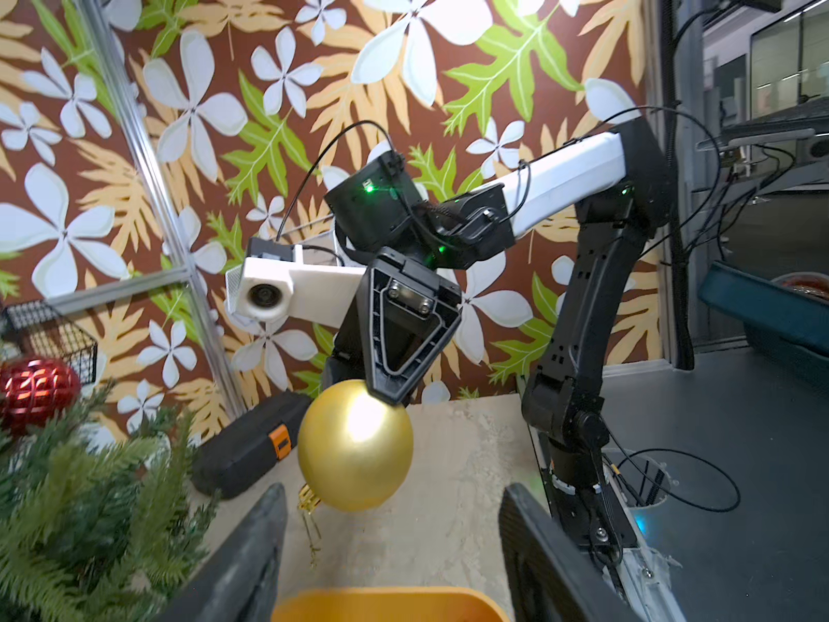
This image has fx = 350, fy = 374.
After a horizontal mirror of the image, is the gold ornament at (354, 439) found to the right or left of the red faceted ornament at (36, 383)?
Left
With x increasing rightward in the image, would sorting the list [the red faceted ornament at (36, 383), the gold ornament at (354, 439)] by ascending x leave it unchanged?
Yes
